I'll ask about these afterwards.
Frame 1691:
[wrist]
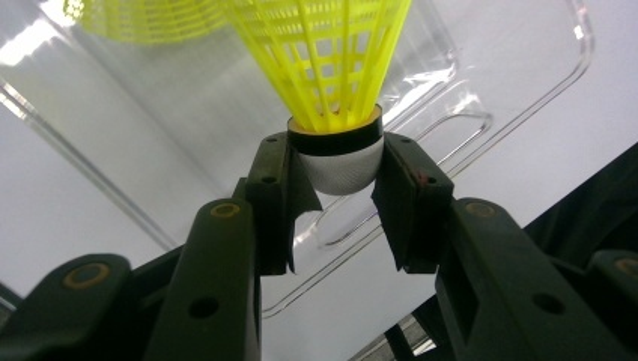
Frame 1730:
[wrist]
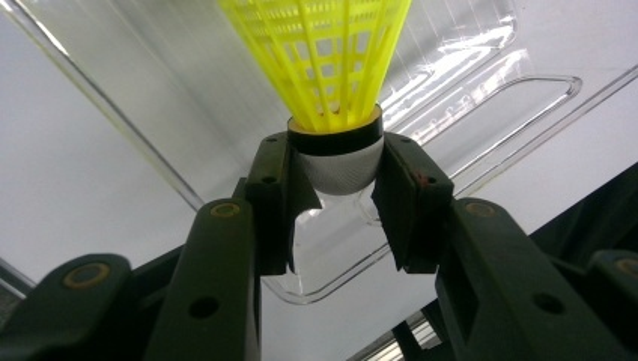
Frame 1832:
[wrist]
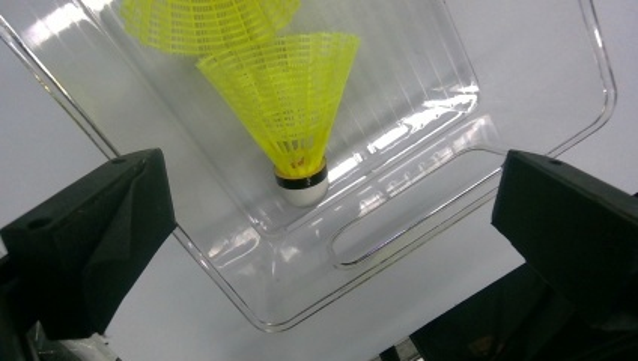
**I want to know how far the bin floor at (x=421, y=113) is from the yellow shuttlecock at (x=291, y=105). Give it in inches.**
roughly 3.3 inches

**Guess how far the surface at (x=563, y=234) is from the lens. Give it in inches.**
roughly 2.8 inches

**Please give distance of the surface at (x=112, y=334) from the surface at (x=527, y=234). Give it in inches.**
roughly 8.8 inches

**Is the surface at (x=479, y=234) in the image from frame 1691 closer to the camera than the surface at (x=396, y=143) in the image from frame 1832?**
yes

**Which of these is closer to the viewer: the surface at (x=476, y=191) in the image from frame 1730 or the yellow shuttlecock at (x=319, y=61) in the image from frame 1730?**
the yellow shuttlecock at (x=319, y=61) in the image from frame 1730

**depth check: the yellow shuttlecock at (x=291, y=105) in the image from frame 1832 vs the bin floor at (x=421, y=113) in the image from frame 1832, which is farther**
the bin floor

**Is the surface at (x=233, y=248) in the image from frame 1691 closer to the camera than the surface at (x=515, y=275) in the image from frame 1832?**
yes

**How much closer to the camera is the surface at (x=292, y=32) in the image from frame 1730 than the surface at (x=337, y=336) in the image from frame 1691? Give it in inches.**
5.8 inches

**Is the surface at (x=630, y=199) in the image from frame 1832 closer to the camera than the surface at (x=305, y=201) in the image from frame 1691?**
yes

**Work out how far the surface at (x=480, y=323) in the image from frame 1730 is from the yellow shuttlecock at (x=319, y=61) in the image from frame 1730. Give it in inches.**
roughly 2.6 inches

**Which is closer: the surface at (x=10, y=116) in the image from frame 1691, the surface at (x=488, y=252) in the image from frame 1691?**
the surface at (x=488, y=252) in the image from frame 1691

